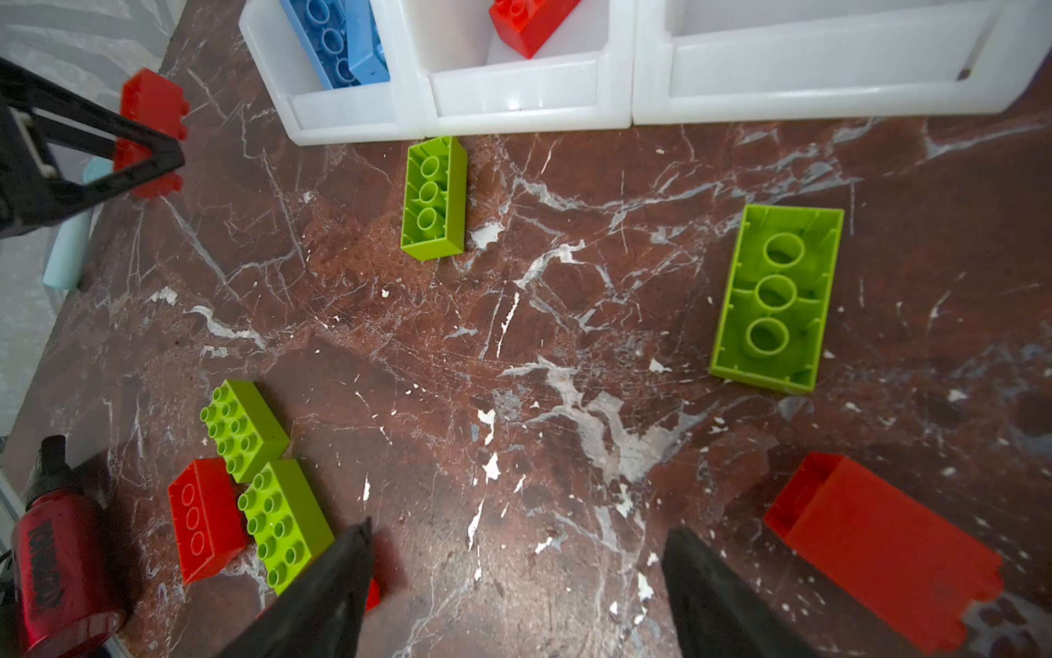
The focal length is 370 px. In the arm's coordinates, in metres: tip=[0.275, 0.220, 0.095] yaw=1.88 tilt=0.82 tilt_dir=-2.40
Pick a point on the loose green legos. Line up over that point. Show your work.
Loose green legos: at (433, 199)
Spot straight below the gripper: (585, 495)
Gap right in the image ≈ -0.073 m
Gap up in the image ≈ 0.149 m
Image right, in the arm's axes = (cos(yaw), sin(yaw)) = (cos(1.88), sin(1.88)) = (-0.304, 0.953)
Image up, in the arm's axes = (-sin(yaw), cos(yaw)) = (-0.953, -0.304)
Move = gap right * image right + gap up * image up = -0.073 * (-0.304, 0.953) + 0.149 * (-0.953, -0.304) = (-0.120, -0.115) m
Goal = tip + move = (0.275, 0.220) + (-0.120, -0.115) = (0.155, 0.105) m
Distance to move = sqrt((-0.120)^2 + (-0.115)^2) = 0.166 m
Lined up already (within 0.02 m)? 0.166 >= 0.02, so no
